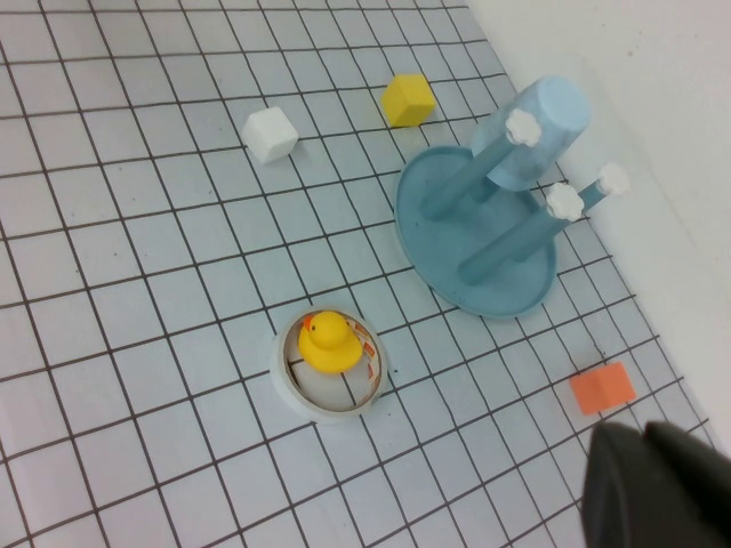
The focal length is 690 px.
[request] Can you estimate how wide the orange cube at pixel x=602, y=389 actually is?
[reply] It's about 5.2 cm across.
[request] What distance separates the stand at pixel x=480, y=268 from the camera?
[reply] It's roughly 62.2 cm from the lens.
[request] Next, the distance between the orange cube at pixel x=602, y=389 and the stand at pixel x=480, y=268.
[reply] The distance is about 15.8 cm.
